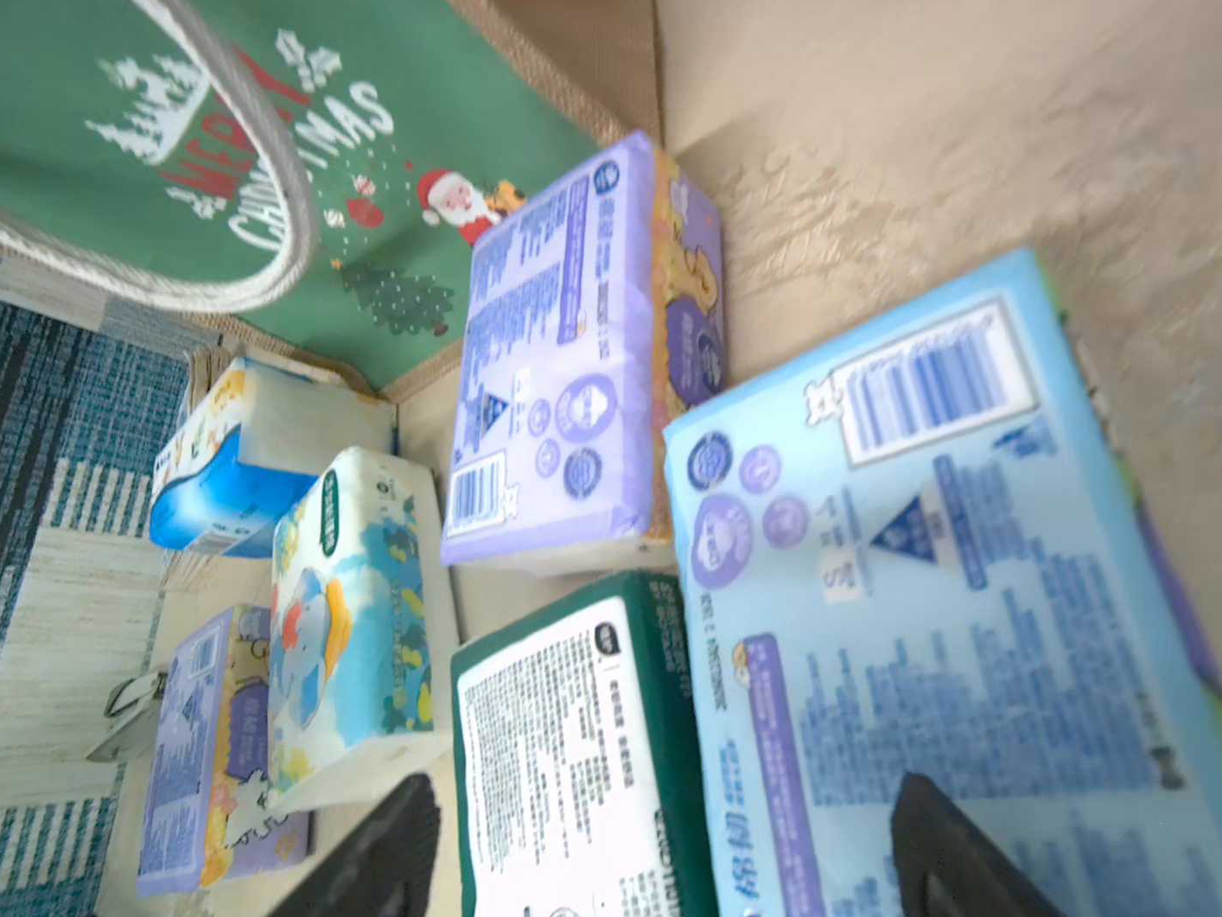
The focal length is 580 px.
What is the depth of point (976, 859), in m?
0.075
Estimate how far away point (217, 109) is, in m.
0.216
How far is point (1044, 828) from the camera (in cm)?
9.7
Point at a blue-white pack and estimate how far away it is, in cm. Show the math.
Position in the image: (943, 620)
Edges: (709, 828), (1192, 619)
Size in the image = √((1192 − 709)² + (828 − 619)²) = 526 px
Actual size ≈ 9.8 cm
Depth = focal length × actual size / size in the image = 580 × 9.8 / 526 = 10.8 cm
